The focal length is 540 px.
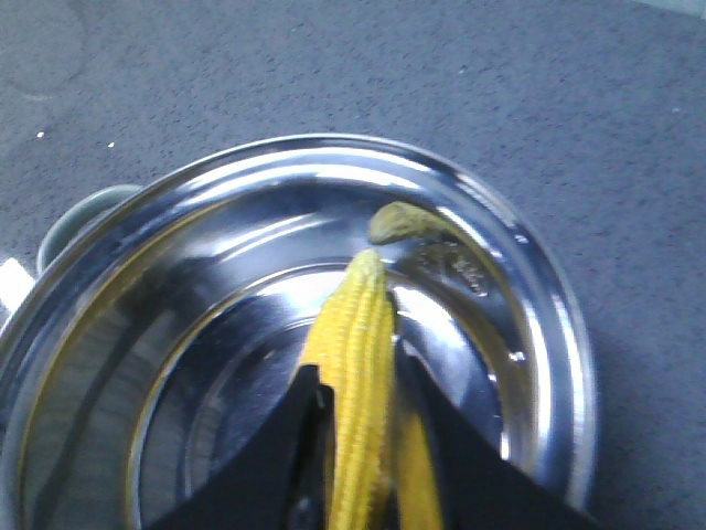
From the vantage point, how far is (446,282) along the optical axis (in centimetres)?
25.1

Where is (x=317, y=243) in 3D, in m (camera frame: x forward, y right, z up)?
(0.287, -0.017, 0.005)

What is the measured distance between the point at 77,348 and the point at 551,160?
0.32m

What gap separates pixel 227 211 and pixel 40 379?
109 millimetres

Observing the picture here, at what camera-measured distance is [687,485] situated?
0.27 m

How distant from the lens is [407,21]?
51.4cm

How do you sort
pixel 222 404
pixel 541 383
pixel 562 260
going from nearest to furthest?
1. pixel 541 383
2. pixel 222 404
3. pixel 562 260

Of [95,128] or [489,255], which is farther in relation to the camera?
[95,128]

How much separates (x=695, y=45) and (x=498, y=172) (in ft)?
0.63

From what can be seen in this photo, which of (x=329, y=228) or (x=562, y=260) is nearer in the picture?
(x=329, y=228)

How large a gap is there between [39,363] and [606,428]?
278 mm

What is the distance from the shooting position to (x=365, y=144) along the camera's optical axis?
24.3cm

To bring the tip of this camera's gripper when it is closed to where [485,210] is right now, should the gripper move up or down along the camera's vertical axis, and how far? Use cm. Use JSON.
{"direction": "up", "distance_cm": 4.8}

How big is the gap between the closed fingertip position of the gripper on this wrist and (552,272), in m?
0.11

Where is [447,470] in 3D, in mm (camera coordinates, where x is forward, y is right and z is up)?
(73, 13, -29)

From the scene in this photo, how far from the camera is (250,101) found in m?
0.49

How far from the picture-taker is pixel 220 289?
0.29 meters

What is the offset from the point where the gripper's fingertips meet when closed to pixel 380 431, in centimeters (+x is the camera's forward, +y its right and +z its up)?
(8.1, 0.8, -3.3)

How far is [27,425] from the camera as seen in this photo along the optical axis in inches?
8.85

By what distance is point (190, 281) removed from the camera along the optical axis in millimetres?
282

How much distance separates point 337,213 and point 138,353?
121 mm

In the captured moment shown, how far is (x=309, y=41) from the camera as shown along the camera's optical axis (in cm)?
52.8

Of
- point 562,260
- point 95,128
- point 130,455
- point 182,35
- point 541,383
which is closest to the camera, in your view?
point 541,383

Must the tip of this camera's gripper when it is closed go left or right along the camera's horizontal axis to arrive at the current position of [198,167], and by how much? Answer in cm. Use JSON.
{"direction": "left", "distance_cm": 7.6}

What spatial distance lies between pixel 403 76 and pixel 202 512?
45.2 cm

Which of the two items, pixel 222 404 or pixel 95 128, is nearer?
pixel 222 404

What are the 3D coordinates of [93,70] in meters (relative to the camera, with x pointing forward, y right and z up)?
(0.572, -0.267, 0.190)
